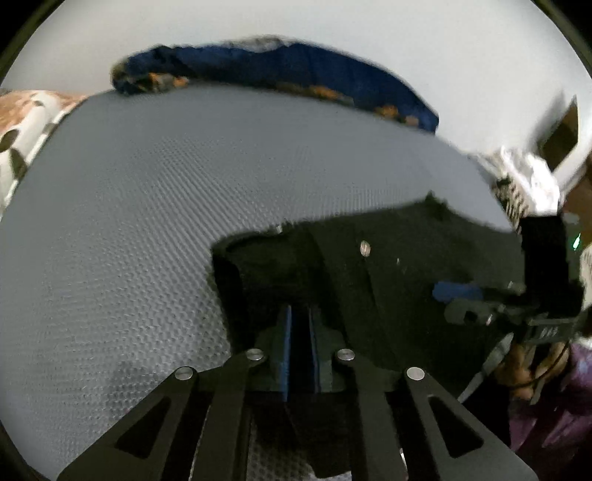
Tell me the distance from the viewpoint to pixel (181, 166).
205 millimetres
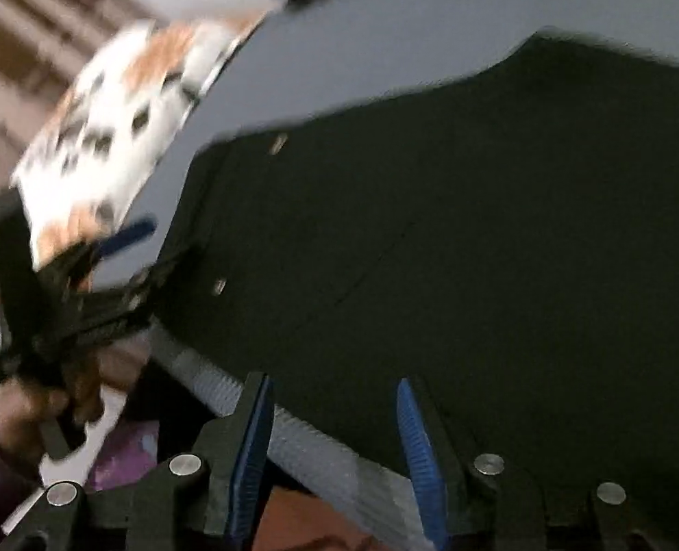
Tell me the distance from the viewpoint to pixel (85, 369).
252 millimetres
